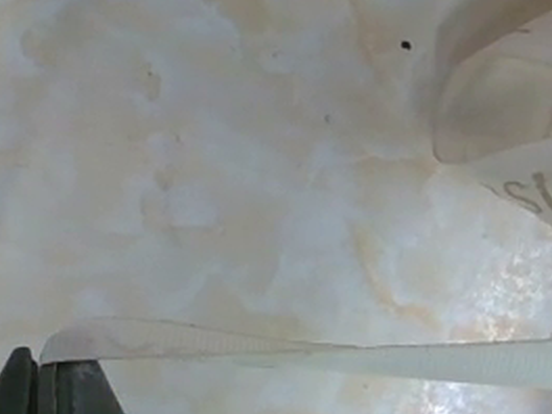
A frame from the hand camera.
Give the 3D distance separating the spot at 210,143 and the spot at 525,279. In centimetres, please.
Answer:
About 8.5 centimetres
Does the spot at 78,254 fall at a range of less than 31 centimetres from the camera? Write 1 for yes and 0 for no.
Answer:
1
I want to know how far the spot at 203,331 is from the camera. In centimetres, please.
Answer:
About 24.0 centimetres
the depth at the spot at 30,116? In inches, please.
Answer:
About 8.7 inches
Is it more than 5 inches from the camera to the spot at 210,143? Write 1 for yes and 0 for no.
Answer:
1
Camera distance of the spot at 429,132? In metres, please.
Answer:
About 0.232 metres
